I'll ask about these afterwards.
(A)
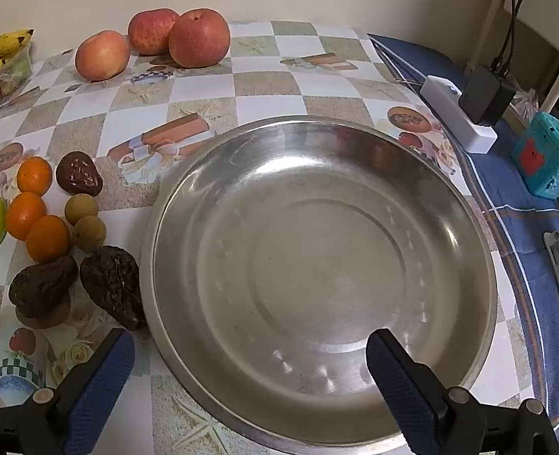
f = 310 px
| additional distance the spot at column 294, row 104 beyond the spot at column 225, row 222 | 7.2 cm |
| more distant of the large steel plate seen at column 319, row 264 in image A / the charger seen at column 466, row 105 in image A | The charger |
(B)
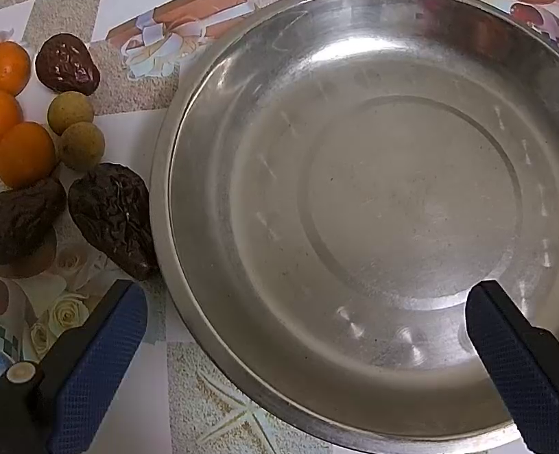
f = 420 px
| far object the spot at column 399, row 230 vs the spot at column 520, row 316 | The spot at column 399, row 230 |
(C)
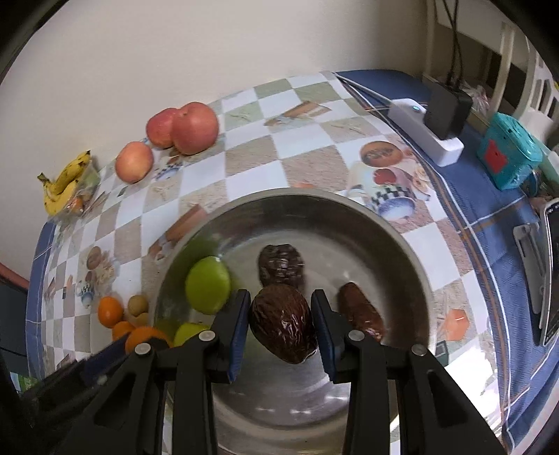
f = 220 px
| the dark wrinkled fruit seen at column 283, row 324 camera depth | 9.9 cm |
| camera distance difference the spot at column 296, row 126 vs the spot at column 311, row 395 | 12.4 cm |
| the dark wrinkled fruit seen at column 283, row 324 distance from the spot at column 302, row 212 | 11.1 cm |
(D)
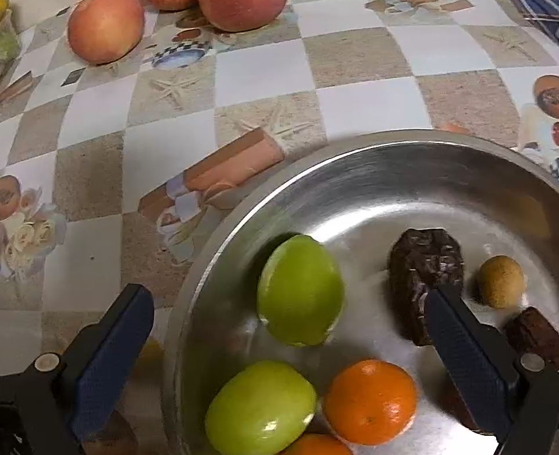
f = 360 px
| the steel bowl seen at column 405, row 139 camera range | 16.6 cm |
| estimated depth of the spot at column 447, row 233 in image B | 18.7 cm |
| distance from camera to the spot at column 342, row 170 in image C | 21.0 cm |
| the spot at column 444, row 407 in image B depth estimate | 14.7 cm |
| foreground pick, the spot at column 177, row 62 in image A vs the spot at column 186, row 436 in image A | The spot at column 186, row 436 in image A |
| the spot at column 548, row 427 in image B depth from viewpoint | 6.4 cm |
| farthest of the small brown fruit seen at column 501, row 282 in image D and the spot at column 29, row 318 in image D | The spot at column 29, row 318 in image D |
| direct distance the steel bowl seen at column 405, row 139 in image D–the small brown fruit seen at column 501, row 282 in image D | 8.6 cm |
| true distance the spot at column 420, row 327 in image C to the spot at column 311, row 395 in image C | 10.0 cm |
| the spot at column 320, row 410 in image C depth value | 13.1 cm |
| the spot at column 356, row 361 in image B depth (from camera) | 17.0 cm |
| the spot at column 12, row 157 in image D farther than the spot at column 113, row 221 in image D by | 3.6 cm |
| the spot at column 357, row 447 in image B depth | 12.7 cm |
